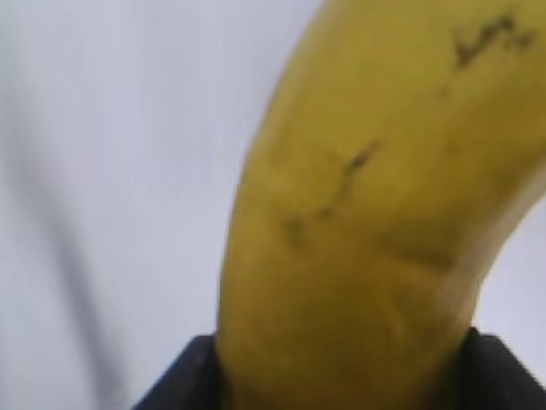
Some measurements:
Distance between the surface at [88, 296] and the surface at [443, 62] please
Give it in centimeters. Answer in a sentence.
Answer:
It's about 19.9 cm.
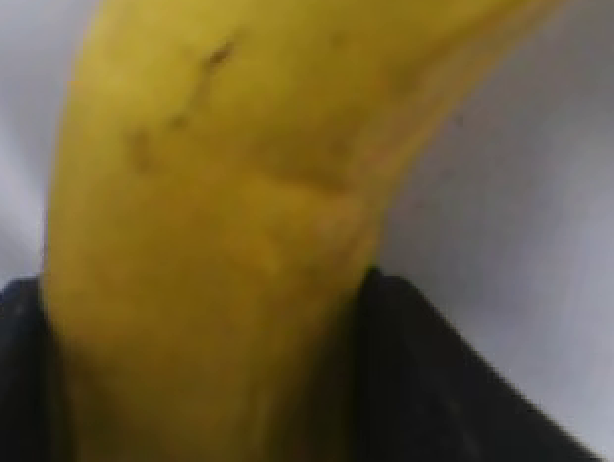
Distance between the surface at [292, 175] and the surface at [222, 258] please
Give it in centimeters. Answer in a sentence.
Answer:
It's about 1.1 cm.
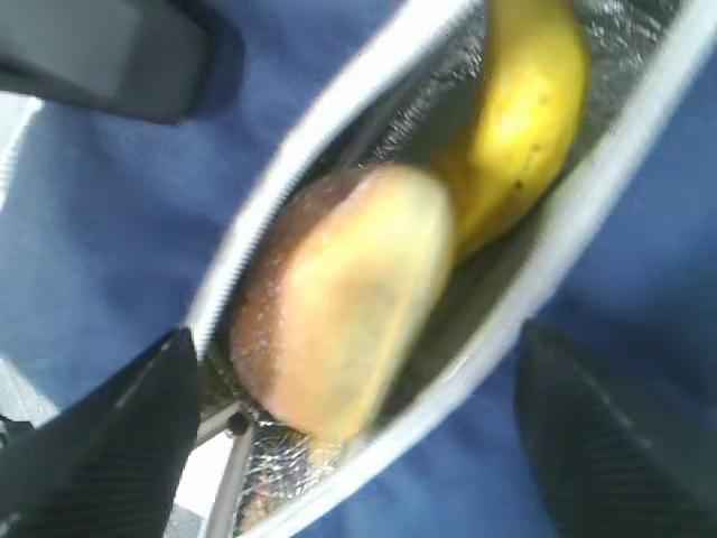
Distance between the surface at [126, 349] and the surface at [672, 432] please
Give it in centimeters. Answer in a sentence.
Answer:
It's about 13.6 cm.
